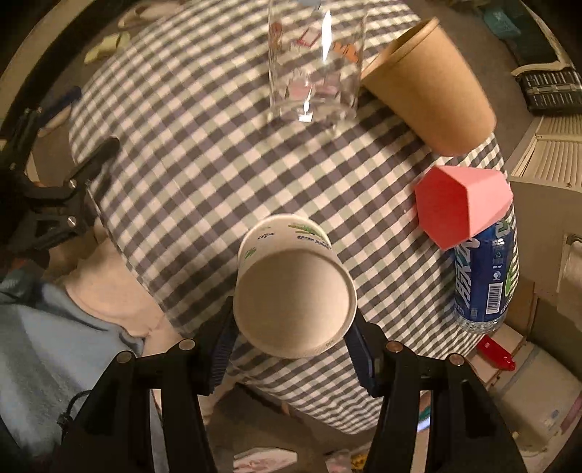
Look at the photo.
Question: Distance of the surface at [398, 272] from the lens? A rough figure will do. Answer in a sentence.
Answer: From the viewpoint of this photo, the surface at [398, 272] is 19 centimeters away.

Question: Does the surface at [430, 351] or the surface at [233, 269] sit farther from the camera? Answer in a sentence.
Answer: From the camera's viewpoint, the farther of the surface at [430, 351] and the surface at [233, 269] is the surface at [430, 351].

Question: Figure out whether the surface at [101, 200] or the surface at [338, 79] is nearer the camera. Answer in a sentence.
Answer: Between the surface at [338, 79] and the surface at [101, 200], the one that comes first in depth is the surface at [338, 79].

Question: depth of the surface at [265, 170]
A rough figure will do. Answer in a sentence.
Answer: The surface at [265, 170] lies at roughly 15 centimeters from the camera.

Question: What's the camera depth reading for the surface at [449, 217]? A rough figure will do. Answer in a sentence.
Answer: Relative to the camera, the surface at [449, 217] sits at a depth of 14 centimeters.

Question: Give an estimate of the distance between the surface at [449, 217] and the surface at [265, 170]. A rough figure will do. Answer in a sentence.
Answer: The actual distance between the surface at [449, 217] and the surface at [265, 170] is close to 14 centimeters.

